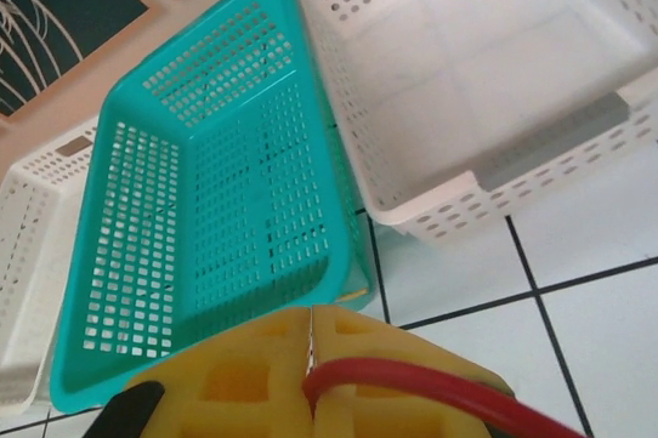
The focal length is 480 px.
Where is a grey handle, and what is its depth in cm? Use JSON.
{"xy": [606, 113], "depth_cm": 23.5}
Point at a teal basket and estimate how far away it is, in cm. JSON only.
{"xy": [217, 222], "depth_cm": 48.5}
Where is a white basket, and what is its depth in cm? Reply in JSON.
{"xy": [505, 51], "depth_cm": 38.4}
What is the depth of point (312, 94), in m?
0.33
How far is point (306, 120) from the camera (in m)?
0.33
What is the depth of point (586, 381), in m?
0.26
